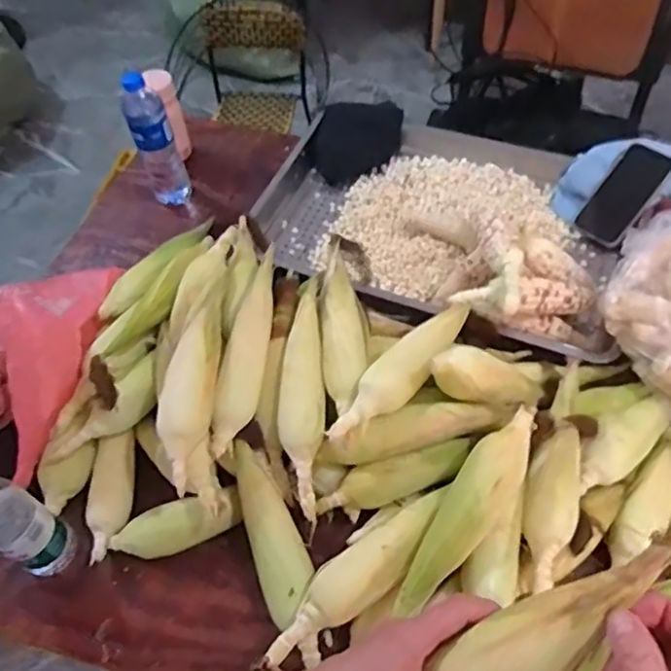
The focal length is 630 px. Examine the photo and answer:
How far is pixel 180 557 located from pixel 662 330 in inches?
25.65

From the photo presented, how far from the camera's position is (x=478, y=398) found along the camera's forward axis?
0.705 meters

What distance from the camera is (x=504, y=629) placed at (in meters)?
0.355

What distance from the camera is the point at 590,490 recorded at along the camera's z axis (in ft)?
2.388

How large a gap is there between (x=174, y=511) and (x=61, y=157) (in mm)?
2093

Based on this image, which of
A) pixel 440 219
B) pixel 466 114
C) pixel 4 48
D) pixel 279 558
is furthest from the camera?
pixel 4 48

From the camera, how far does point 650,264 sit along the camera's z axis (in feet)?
2.633

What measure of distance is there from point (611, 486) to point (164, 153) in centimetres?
82.3

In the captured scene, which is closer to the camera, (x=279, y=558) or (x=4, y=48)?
(x=279, y=558)

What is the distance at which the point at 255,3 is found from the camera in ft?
5.815

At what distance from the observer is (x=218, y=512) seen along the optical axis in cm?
72.8

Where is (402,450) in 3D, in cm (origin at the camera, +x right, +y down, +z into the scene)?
(7.5, 13.1, 71.0)

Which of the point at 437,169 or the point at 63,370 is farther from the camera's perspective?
the point at 437,169

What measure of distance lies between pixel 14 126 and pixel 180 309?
202.7 centimetres

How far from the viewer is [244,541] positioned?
754 mm

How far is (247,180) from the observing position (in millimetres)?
1181

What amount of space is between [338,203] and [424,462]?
0.548 meters

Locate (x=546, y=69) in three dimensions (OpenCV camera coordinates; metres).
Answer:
(0.526, -0.664, 1.563)

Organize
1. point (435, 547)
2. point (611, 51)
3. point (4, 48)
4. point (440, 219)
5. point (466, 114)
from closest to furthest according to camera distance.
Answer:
point (435, 547), point (440, 219), point (466, 114), point (4, 48), point (611, 51)

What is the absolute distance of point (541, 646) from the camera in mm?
338

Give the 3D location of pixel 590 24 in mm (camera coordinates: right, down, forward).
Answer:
(985, -1199, 2416)

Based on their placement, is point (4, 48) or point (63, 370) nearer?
point (63, 370)

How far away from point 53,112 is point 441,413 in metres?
2.293
